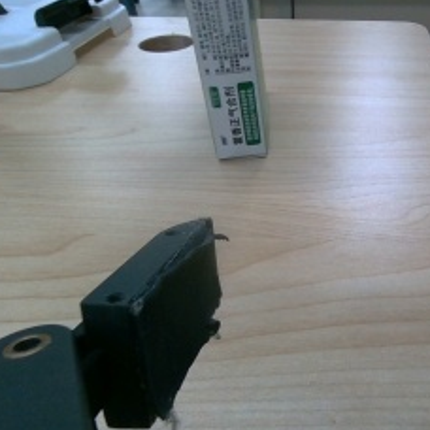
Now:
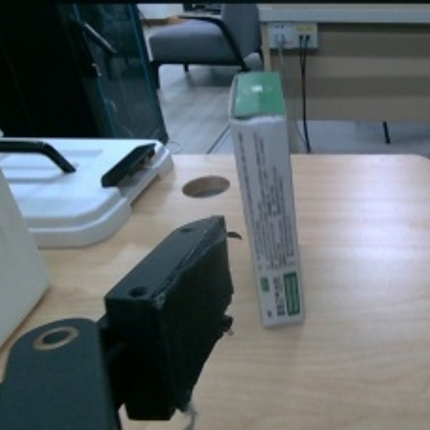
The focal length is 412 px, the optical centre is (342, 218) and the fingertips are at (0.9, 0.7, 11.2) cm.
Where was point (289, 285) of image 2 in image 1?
[245, 101]
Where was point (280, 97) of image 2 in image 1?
out of view
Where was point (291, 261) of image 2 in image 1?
[246, 65]
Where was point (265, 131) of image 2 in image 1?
out of view
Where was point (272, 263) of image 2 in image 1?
[223, 65]
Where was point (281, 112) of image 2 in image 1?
out of view
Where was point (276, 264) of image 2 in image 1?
[227, 68]
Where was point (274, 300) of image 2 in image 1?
[228, 122]
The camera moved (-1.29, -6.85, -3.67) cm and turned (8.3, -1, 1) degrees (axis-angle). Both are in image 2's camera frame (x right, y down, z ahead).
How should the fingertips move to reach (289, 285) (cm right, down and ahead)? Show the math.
Same point in image 1: (245, 101)
Lens distortion: small
With the camera's turn undone = (245, 101) rotated by (-8.3, 1, -1) degrees = (254, 165)
Parallax in y = 165 - 285 = -120 px
Pixels from centre = 165 - 218 = -53 px
Depth = (focal length × move down - pixels from centre × move ahead) / parallax = (412 × (-6.85) - (-53) × (-3.67)) / (-120) = (-2822.2 - 194.51) / (-120) = -3016.71 / (-120) = 25.1 cm
Right of the camera = (x - centre x) × depth / focal length = (289 - 342) × 25.1 / 412 = -3.2 cm
Down from the camera = (y - centre y) × depth / focal length = (285 - 218) × 25.1 / 412 = 4.1 cm
From the fingertips = (right, down, depth) - fingertips = (-3.2, 4.1, 25.1) - (0.9, 0.7, 11.2) = (-4.1, 3.4, 13.9) cm
Would closing now pinch that exact spot? no
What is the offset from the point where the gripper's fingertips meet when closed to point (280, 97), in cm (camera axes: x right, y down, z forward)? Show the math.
Same point in image 1: out of view, so can't triangulate
Depth by eye ≈ 21.4 cm
Right of the camera = (x - centre x) × depth / focal length = (280 - 342) × 21.4 / 412 = -3.2 cm
Down from the camera = (y - centre y) × depth / focal length = (97 - 218) × 21.4 / 412 = -6.3 cm
From the fingertips = (right, down, depth) - fingertips = (-3.2, -6.3, 21.4) - (0.9, 0.7, 11.2) = (-4.1, -7.0, 10.2) cm
Would closing now pinch that exact spot? no
